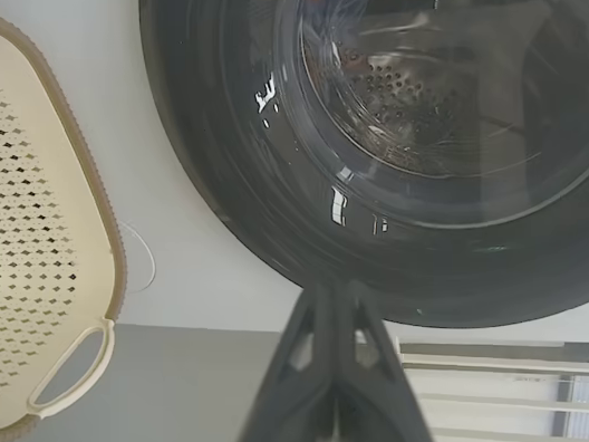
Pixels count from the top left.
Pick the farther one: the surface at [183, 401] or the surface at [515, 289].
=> Depth comparison of the surface at [183, 401] and the surface at [515, 289]: the farther is the surface at [183, 401].
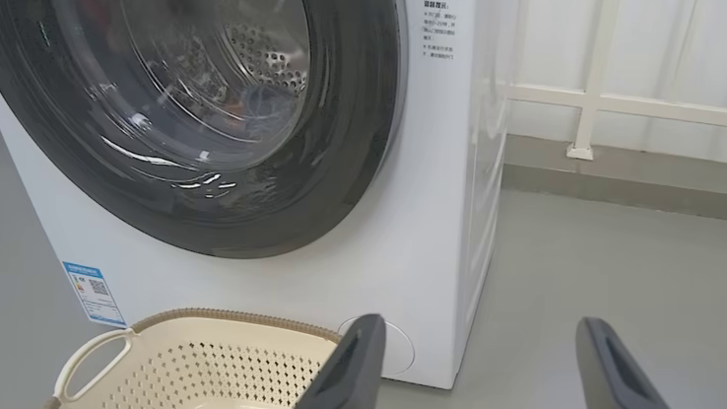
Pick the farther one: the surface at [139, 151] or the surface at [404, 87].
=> Depth comparison of the surface at [139, 151] and the surface at [404, 87]: the farther is the surface at [139, 151].
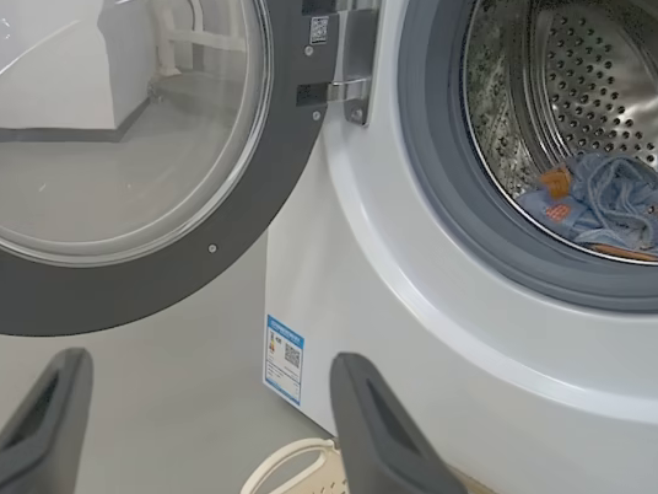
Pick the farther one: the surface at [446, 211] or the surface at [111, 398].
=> Depth comparison of the surface at [446, 211] and the surface at [111, 398]: the farther is the surface at [111, 398].
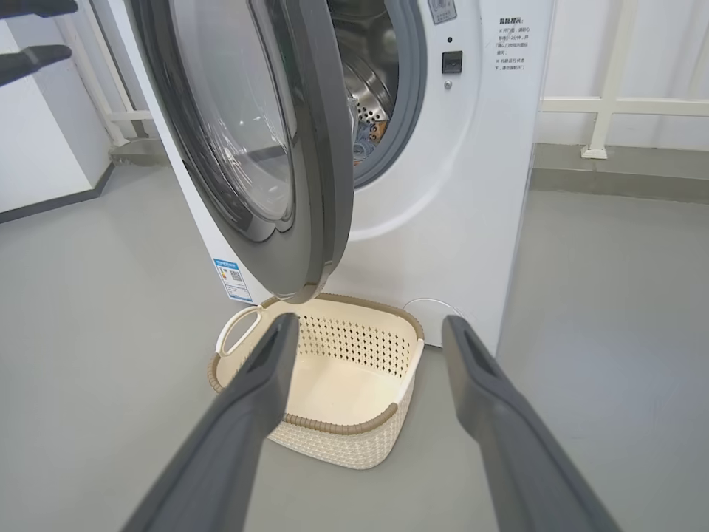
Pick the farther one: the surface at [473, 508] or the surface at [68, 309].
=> Depth comparison of the surface at [473, 508] and the surface at [68, 309]: the farther is the surface at [68, 309].
